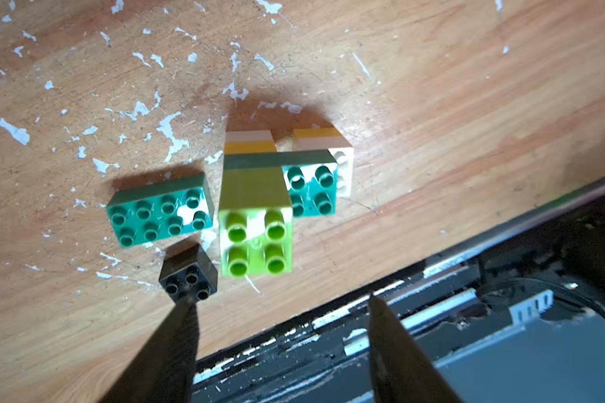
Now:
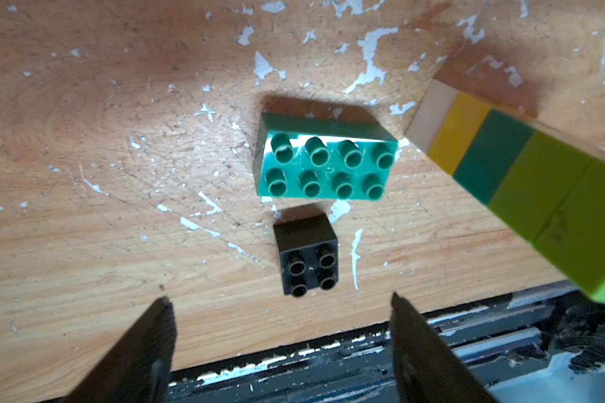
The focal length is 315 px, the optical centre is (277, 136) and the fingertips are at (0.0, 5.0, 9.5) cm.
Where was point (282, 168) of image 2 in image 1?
[128, 226]
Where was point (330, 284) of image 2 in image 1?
[203, 295]
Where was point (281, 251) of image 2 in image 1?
[161, 279]
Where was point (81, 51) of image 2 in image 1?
out of view
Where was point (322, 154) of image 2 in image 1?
[143, 212]
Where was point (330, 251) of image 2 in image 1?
[193, 271]
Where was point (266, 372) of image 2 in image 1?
[224, 374]
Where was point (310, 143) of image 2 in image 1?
[137, 206]
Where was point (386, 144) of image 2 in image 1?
[191, 190]
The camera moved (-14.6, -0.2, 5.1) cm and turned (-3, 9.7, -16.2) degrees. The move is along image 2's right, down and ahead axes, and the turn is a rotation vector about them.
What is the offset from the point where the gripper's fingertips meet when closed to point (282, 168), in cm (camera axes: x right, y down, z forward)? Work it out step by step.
Match in image 1: (128, 226)
Lens distortion: small
Without the rotation = (128, 226) rotated by (3, -9.7, 16.2) degrees = (39, 160)
Parallax in x = 39 - 282 = -243 px
Pixels from centre = 39 - 277 = -238 px
Depth = (focal length * move right - pixels from centre * move ahead) / parallax = (315 * (-14.6) - (-238) * 5.1) / (-243) = (-4599 - (-1213.8)) / (-243) = -3385.2 / (-243) = 13.9 cm
Right of the camera = (x - centre x) * depth / focal length = (282 - 277) * 13.9 / 315 = 0.2 cm
Down from the camera = (y - centre y) * depth / focal length = (168 - 136) * 13.9 / 315 = 1.4 cm
From the fingertips = (right, down, depth) - fingertips = (0.2, 1.4, 13.9) - (0.0, 5.0, 9.5) = (0.2, -3.6, 4.4) cm
Between the fingers? no
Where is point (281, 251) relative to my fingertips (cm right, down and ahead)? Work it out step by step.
Match in image 1: (161, 279)
Lens distortion: small
Without the rotation = (161, 279) rotated by (3, -9.7, 16.2) degrees = (63, 224)
Parallax in x = 63 - 281 = -218 px
Pixels from centre = 63 - 277 = -214 px
Depth = (focal length * move right - pixels from centre * move ahead) / parallax = (315 * (-14.6) - (-214) * 5.1) / (-218) = (-4599 - (-1091.4)) / (-218) = -3507.6 / (-218) = 16.1 cm
Right of the camera ≈ 0.2 cm
Down from the camera ≈ 5.5 cm
From the fingertips = (right, down, depth) - fingertips = (0.2, 5.5, 16.1) - (0.0, 5.0, 9.5) = (0.2, 0.5, 6.6) cm
Between the fingers? no
